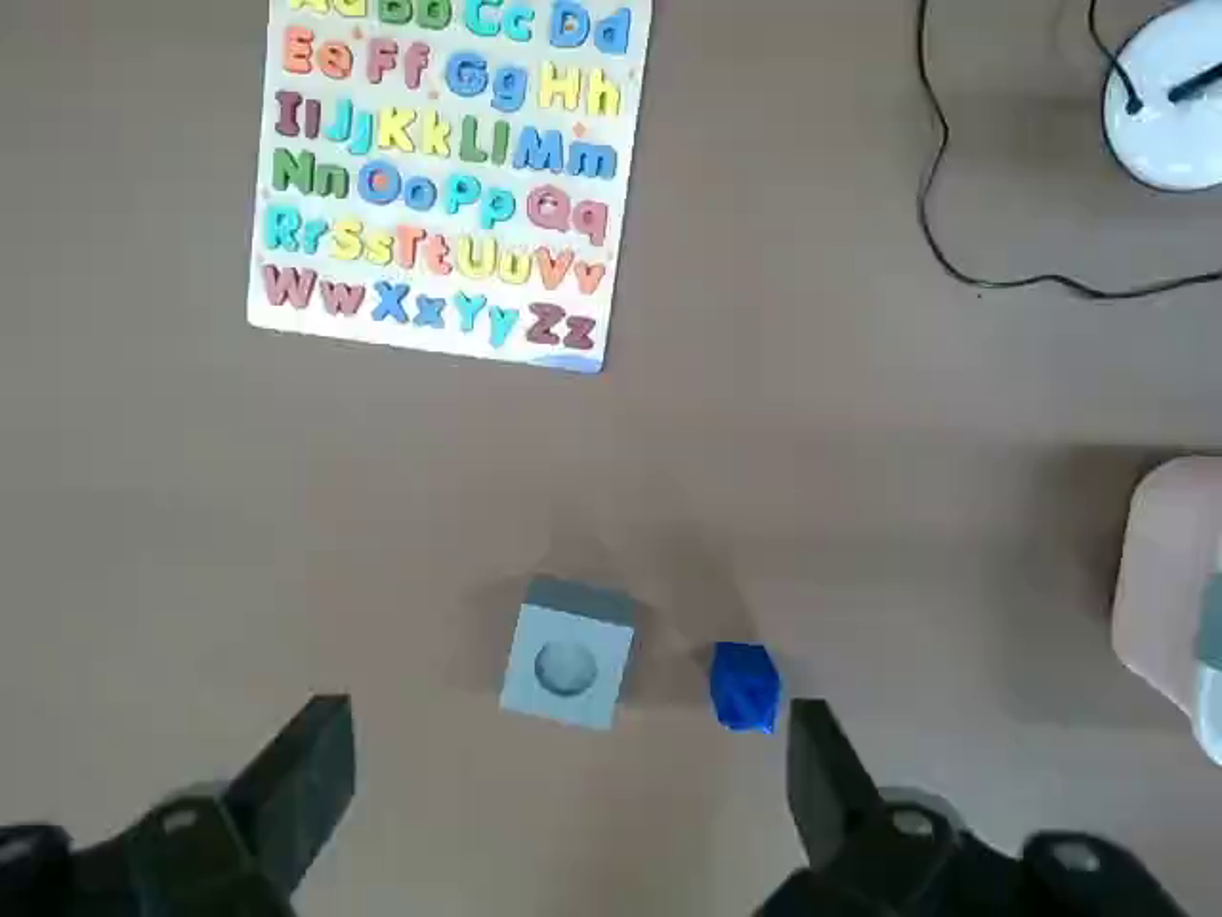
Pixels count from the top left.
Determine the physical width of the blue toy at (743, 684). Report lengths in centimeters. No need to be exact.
6

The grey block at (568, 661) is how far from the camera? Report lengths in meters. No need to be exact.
0.60

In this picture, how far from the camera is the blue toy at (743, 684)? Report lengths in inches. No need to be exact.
23

